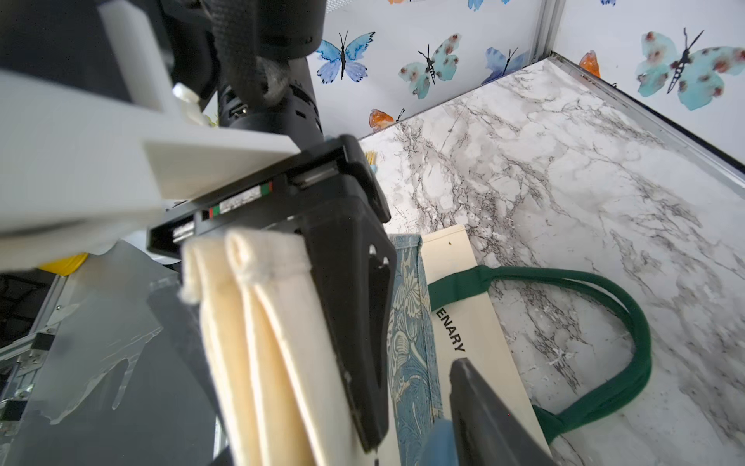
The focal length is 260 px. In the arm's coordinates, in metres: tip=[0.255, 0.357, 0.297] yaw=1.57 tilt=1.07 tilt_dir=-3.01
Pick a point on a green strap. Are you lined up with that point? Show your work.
Green strap: pixel (466, 284)
Spot straight below the gripper: (427, 409)
Gap right in the picture ≈ 0.073 m
Gap up in the picture ≈ 0.144 m
Picture right, in the arm's axes = (cos(yaw), sin(yaw)) = (cos(1.57), sin(1.57)) = (0.001, 1.000)
Picture up, in the arm's axes = (-sin(yaw), cos(yaw)) = (-1.000, 0.001)
Move = gap right × picture right + gap up × picture up = 0.073 × (0.001, 1.000) + 0.144 × (-1.000, 0.001) = (-0.144, 0.073) m
Goal = tip + move = (0.255, 0.357) + (-0.144, 0.073) = (0.111, 0.430) m
Distance to move = √((-0.144)² + 0.073²) = 0.161 m
Lined up (within 0.02 m)? 0.161 ≥ 0.02, so no
